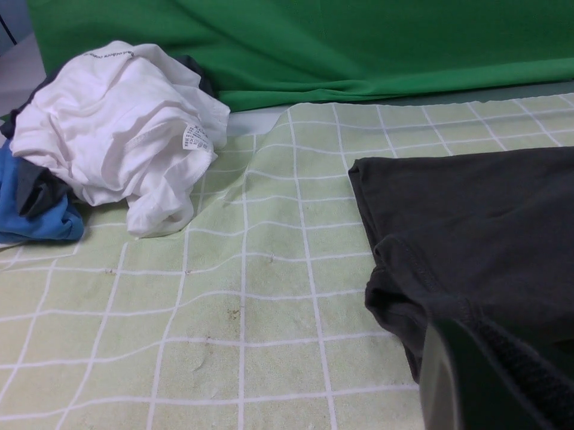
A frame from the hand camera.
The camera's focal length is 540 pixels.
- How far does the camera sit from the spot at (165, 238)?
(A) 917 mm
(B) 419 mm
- (B)
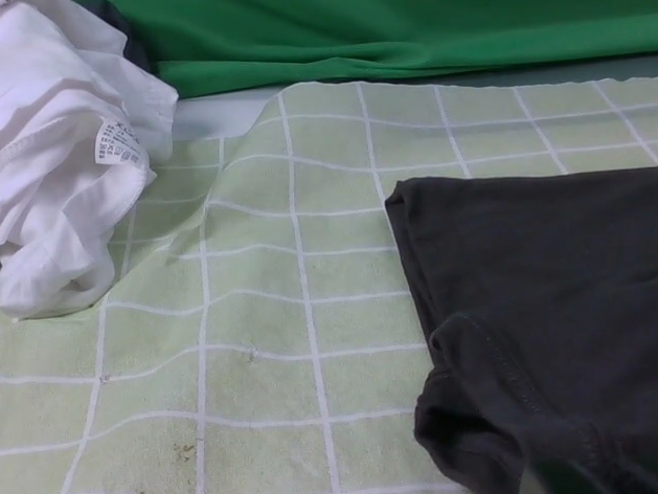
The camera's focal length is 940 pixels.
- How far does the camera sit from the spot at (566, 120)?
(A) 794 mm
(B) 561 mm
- (B)
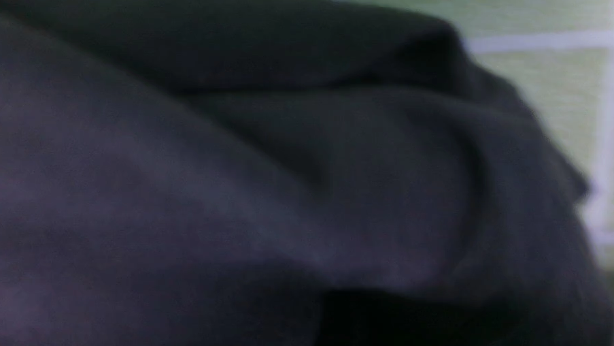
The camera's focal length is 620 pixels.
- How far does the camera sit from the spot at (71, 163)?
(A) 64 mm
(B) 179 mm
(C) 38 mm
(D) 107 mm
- (D)
